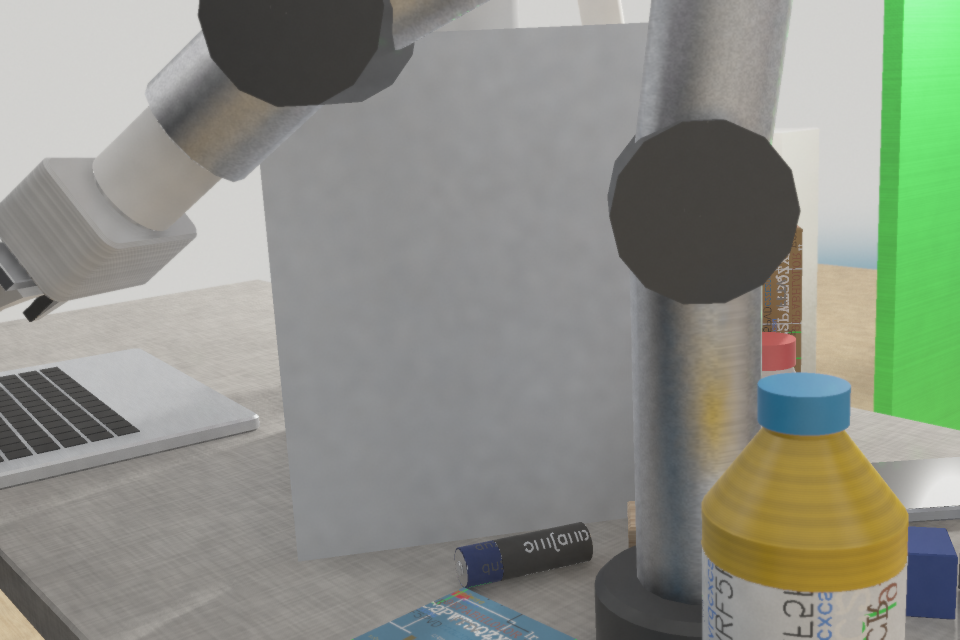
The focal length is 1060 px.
depth at the bottle at x=803, y=527 (mm): 335
closer one (the battery at x=523, y=554, the spot at pixel x=870, y=467): spot at pixel x=870, y=467
the spot at pixel x=143, y=310 observed depth (mm): 1332
farther from lens, the spot at pixel x=79, y=419 or the spot at pixel x=839, y=586: spot at pixel x=79, y=419
the spot at pixel x=124, y=385 depth from viewpoint (mm): 927
straight-line distance the spot at pixel x=839, y=586 to the spot at pixel x=295, y=357 (mm): 315
the spot at pixel x=776, y=495 range from camera (mm): 343
